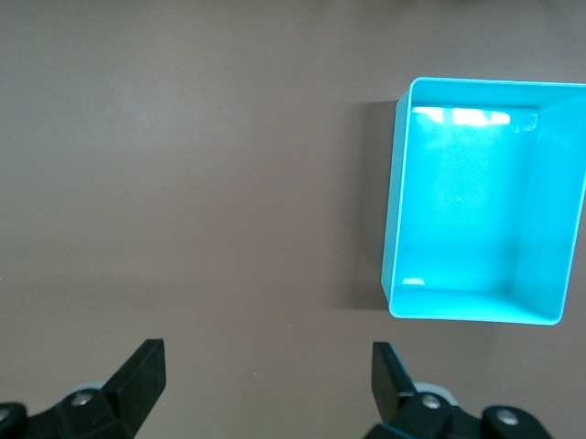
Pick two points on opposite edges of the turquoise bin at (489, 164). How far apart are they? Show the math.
True size ≈ 31.7 cm
Opposite edges: (478, 320), (491, 81)
Size in the image = √((491 - 478)² + (320 - 81)²) = 239 px
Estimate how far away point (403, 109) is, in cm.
48.2
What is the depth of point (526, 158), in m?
0.548
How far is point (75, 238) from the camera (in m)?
0.587
